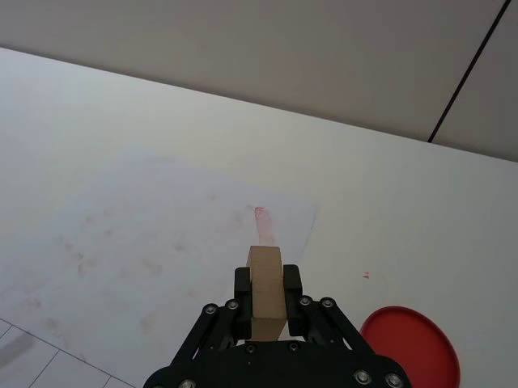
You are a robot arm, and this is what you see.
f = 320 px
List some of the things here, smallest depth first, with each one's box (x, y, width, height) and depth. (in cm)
1. red round plate: [361, 306, 99, 82], 22.2 cm
2. white paper sheet: [0, 152, 316, 234], 24.3 cm

